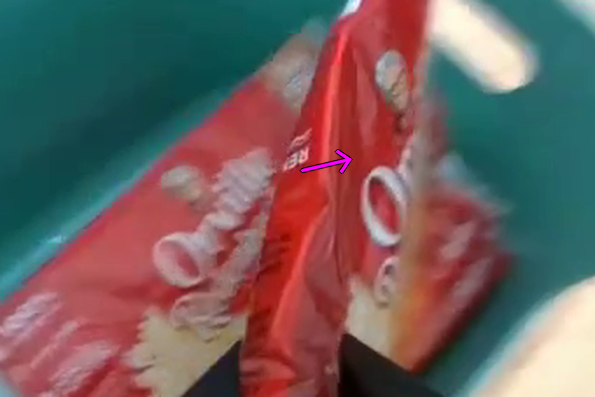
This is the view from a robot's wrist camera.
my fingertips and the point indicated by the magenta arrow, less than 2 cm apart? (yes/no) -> No.
